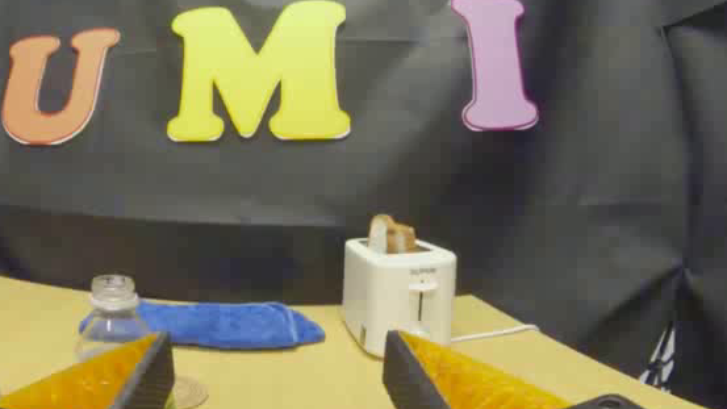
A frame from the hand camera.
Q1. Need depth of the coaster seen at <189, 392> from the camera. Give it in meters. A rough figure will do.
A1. 0.41 meters

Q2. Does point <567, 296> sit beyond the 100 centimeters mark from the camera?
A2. no

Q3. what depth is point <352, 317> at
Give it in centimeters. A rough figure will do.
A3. 64 centimeters

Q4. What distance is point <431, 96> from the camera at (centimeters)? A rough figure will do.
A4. 75 centimeters

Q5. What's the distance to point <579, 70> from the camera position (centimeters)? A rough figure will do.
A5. 75 centimeters

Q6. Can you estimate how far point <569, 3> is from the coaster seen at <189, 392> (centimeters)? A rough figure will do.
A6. 105 centimeters

